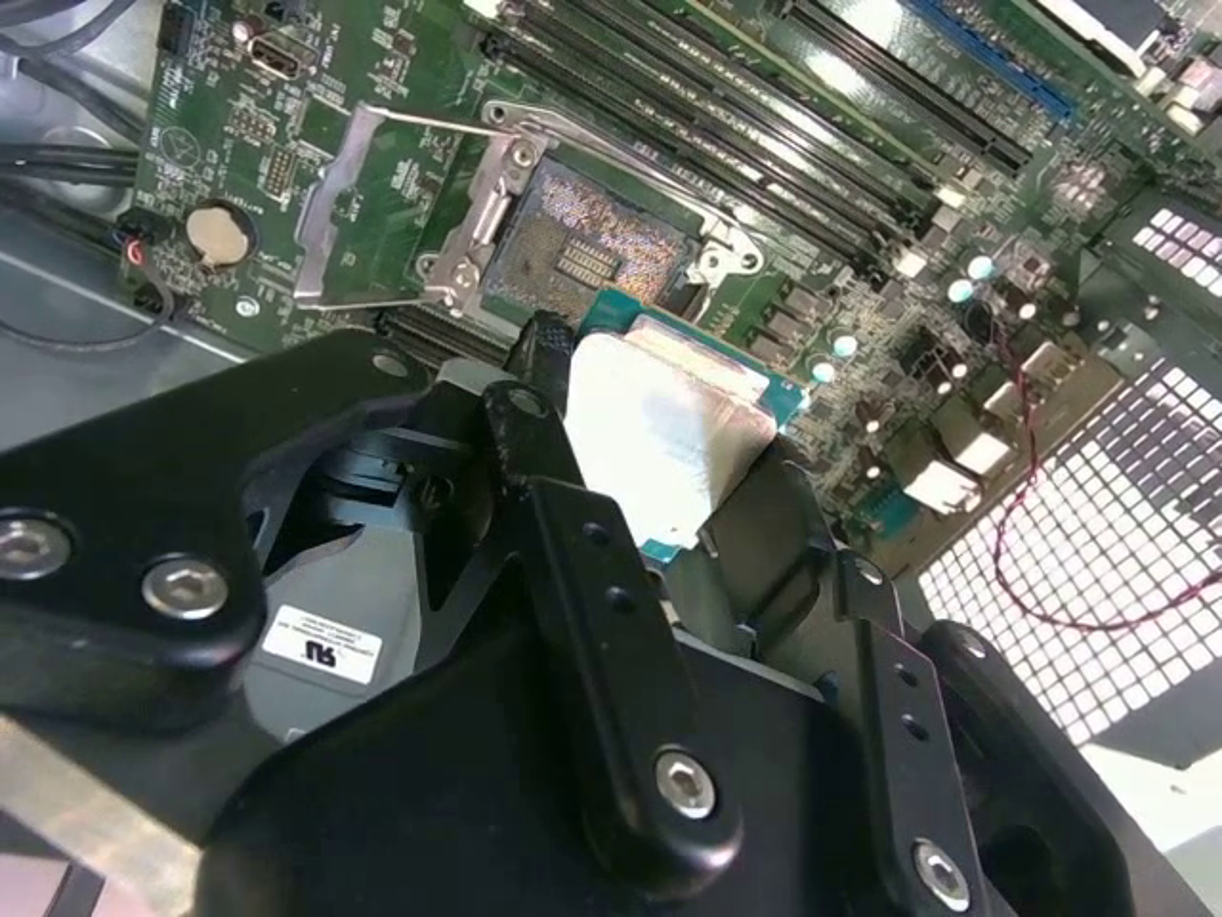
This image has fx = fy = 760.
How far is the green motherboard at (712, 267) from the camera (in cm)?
26.2
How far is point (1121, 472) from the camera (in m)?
0.231
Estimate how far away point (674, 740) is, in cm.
6.5
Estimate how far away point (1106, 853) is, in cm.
8.5
